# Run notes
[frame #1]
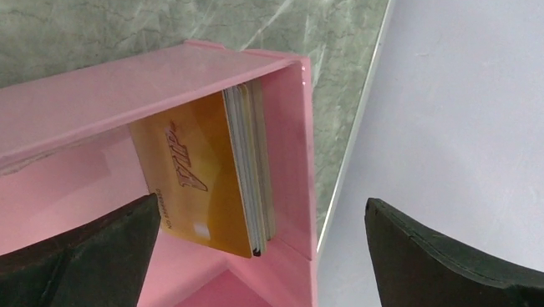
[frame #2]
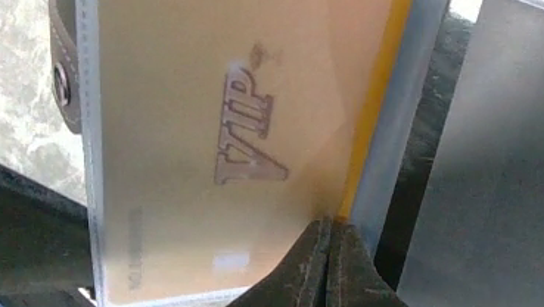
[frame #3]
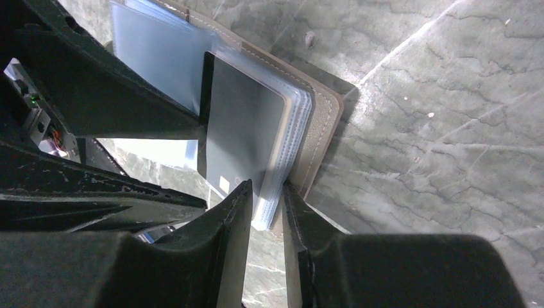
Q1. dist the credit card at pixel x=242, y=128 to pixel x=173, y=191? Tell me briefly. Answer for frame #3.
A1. ~4.6cm

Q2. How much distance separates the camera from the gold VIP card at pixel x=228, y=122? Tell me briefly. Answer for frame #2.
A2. Depth: 12.5cm.

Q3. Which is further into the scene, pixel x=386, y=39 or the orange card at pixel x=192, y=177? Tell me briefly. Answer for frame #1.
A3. That would be pixel x=386, y=39.

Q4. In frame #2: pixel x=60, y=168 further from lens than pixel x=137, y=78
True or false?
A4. True.

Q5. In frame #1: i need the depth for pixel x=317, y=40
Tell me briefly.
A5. Maybe 23.3cm.

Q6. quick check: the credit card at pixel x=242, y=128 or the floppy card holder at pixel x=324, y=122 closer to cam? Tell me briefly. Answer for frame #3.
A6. I'd say the floppy card holder.

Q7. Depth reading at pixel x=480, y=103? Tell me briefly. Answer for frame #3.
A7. 8.8cm from the camera.

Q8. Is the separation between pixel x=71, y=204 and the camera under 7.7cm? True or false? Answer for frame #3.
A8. False.

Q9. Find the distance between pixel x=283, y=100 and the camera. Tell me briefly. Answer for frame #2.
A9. It's about 12.5cm away.

